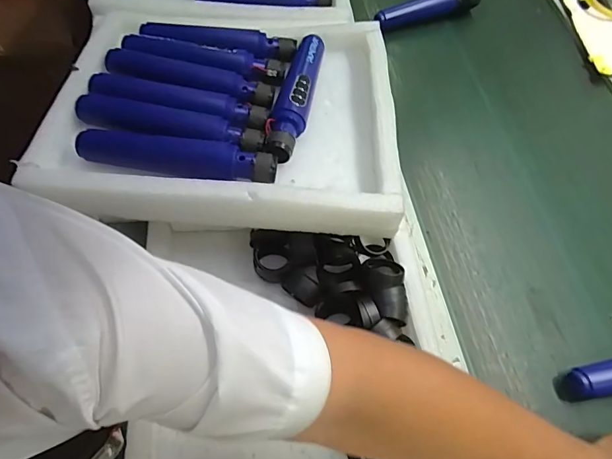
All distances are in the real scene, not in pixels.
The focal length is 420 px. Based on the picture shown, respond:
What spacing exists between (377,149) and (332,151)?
0.051 metres

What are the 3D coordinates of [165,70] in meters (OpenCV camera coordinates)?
(-0.154, -0.175, 0.458)

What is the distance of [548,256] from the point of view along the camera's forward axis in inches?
21.03

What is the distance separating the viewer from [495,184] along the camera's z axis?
590 millimetres

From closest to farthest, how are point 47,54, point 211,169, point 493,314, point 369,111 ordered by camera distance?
1. point 211,169
2. point 369,111
3. point 493,314
4. point 47,54

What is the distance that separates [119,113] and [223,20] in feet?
0.722

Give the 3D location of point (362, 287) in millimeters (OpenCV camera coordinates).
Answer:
(57, 59, 434)

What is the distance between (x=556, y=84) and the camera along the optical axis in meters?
0.683

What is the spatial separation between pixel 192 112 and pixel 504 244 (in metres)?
0.405

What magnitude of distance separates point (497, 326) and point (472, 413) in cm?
23.9

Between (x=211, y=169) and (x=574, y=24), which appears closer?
(x=211, y=169)

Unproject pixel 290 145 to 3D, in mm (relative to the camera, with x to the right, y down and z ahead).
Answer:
(-16, -85, 429)

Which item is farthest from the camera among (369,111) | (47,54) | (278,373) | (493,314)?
(47,54)

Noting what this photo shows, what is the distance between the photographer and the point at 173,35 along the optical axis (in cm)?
49.2

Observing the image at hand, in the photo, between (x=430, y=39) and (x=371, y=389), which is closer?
(x=371, y=389)

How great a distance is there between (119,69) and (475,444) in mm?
473

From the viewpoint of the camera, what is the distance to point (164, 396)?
213mm

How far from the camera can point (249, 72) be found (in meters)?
0.482

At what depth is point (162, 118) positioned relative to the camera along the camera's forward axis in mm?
422

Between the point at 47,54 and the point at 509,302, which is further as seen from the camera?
the point at 47,54

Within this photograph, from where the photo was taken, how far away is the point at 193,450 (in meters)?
0.391

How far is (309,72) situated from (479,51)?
39.8 centimetres

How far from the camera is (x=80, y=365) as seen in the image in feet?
0.581
